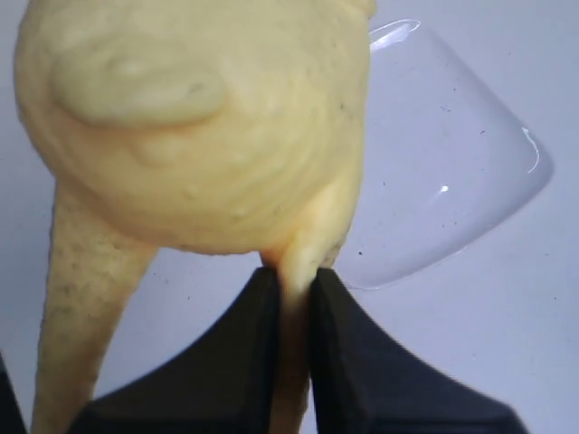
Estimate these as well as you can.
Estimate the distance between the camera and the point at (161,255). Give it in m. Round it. Somewhere near 0.39 m.
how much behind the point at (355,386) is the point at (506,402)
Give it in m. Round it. It's 0.28 m deeper.
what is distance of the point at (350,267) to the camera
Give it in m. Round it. The depth is 0.37 m.
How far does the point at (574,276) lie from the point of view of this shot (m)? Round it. 0.37 m or so.
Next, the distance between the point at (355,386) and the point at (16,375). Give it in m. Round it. Somewhere around 0.38 m.
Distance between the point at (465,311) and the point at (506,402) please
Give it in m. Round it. They're about 0.07 m apart.
